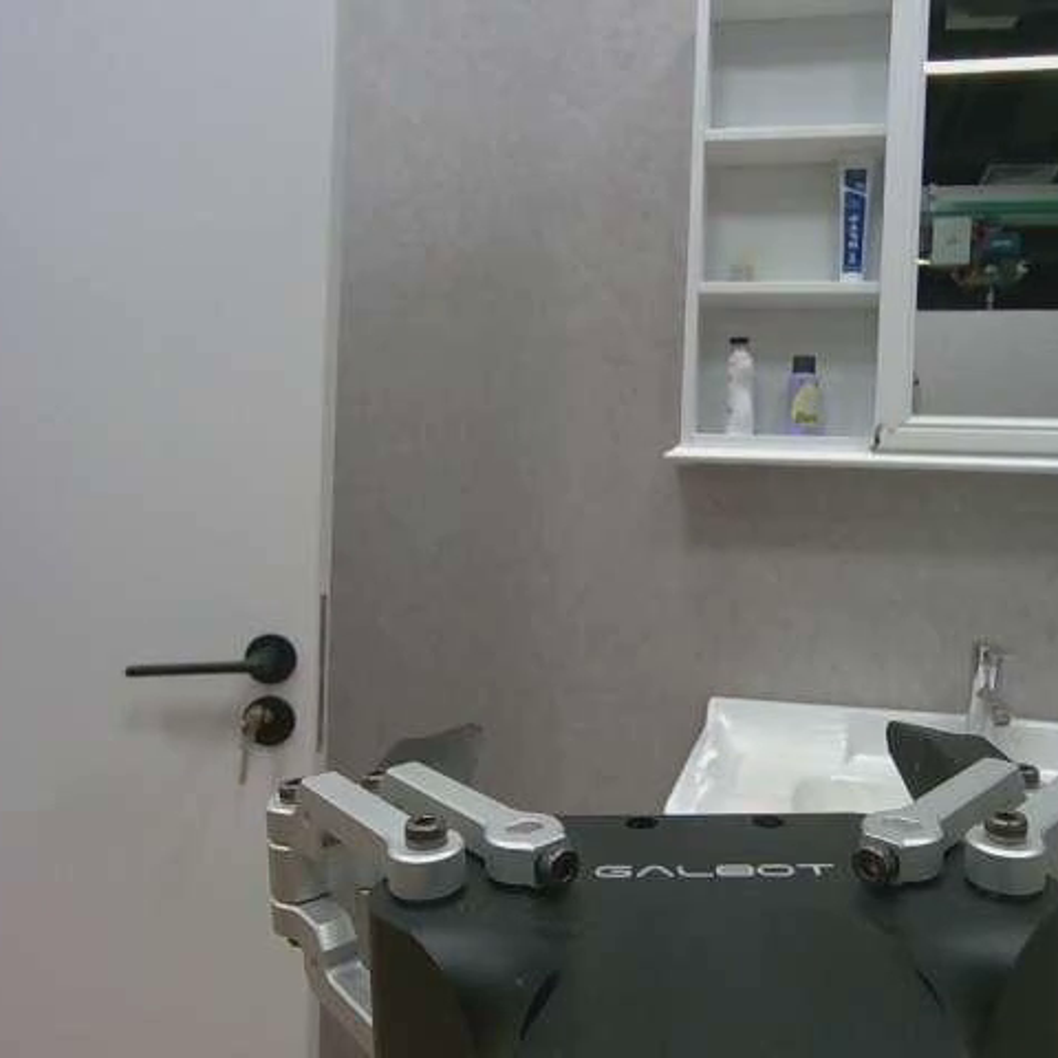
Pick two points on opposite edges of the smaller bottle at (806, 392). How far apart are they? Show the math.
True span ~ 11.2 cm
Opposite edges: (806, 355), (806, 433)
Span in pixels = 433 - 355 = 78 px
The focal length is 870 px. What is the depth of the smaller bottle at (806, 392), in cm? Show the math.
Depth = focal length * true span / span in pixels = 870 * 11.2 / 78 = 124.9 cm
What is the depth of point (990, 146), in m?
1.18
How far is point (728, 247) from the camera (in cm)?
132.4
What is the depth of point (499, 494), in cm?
142.5
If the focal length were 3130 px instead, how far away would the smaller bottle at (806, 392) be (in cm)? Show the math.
Depth = focal length * true span / span in pixels = 3130 * 11.2 / 78 = 449.4 cm
